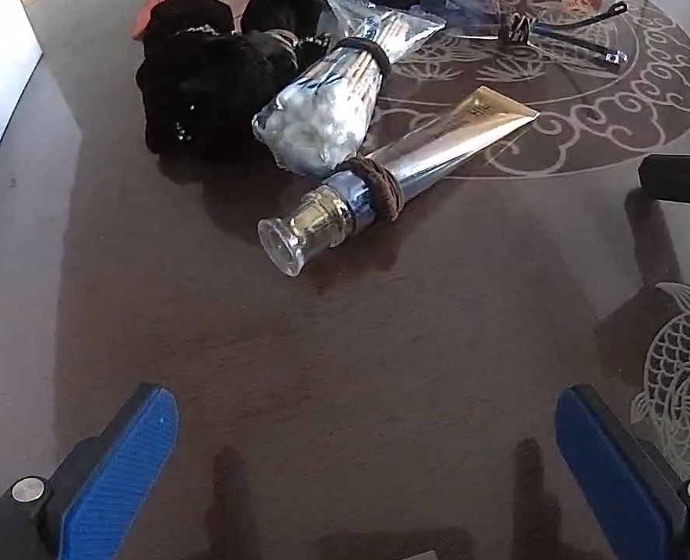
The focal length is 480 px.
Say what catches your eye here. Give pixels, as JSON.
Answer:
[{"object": "dark glass table", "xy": [374, 339]}]

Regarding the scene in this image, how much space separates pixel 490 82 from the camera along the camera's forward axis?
0.729 feet

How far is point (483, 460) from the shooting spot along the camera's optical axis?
12.3cm

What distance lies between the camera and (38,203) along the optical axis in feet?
0.68

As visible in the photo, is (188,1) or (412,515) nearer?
(412,515)

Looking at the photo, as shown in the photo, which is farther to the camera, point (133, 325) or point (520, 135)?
point (520, 135)

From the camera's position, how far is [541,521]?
111 millimetres

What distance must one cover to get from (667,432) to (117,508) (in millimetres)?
146

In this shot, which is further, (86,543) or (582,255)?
(582,255)

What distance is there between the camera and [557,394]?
0.431 ft

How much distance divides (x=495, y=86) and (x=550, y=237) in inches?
3.89

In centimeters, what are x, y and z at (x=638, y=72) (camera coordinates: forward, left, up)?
(22.4, -17.1, 11.9)

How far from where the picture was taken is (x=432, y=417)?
0.13 metres

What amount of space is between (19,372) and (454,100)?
0.736 feet

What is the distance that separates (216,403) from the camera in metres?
0.14

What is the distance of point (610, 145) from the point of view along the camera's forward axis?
0.19 metres

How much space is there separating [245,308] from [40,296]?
0.307 ft

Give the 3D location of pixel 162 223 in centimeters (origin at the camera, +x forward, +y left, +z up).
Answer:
(18.7, 7.5, 2.2)
